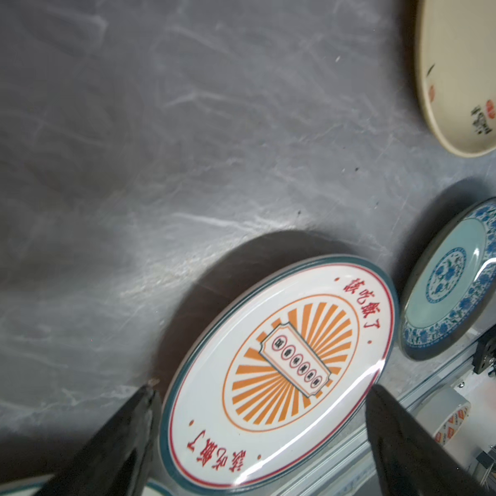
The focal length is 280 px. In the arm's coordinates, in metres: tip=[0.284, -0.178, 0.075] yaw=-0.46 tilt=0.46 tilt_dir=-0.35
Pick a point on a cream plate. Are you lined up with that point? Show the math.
Cream plate: pixel (491, 48)
Where the gripper would land: (214, 317)
Error right in the image ~ 0.196 m
Error up in the image ~ 0.120 m
Image right, in the arm's axes = (cos(yaw), sin(yaw)) = (cos(-0.46), sin(-0.46)) = (0.896, -0.444)
Image up, in the arm's axes = (-sin(yaw), cos(yaw)) = (0.444, 0.896)
Move = error right * image right + error up * image up = 0.196 * (0.896, -0.444) + 0.120 * (0.444, 0.896) = (0.229, 0.020) m
Target = tip + move = (0.284, -0.178) + (0.229, 0.020) = (0.513, -0.158) m
Distance to move = sqrt(0.229**2 + 0.020**2) = 0.230 m
Lined up (within 0.02 m)? 0.230 >= 0.02, so no
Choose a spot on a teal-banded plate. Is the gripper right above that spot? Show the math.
Teal-banded plate: pixel (452, 283)
Where the gripper would land: (214, 317)
Error right in the image ~ 0.240 m
Error up in the image ~ -0.057 m, after correcting for the viewing angle (in raw pixels, the point is above the landing spot)
Image right, in the arm's axes = (cos(yaw), sin(yaw)) = (cos(-0.46), sin(-0.46)) = (0.896, -0.444)
Image up, in the arm's axes = (-sin(yaw), cos(yaw)) = (0.444, 0.896)
Move = error right * image right + error up * image up = 0.240 * (0.896, -0.444) + (-0.057) * (0.444, 0.896) = (0.190, -0.158) m
Target = tip + move = (0.284, -0.178) + (0.190, -0.158) = (0.474, -0.336) m
Distance to move = sqrt(0.190**2 + (-0.158)**2) = 0.247 m
Lined up (within 0.02 m)? 0.247 >= 0.02, so no
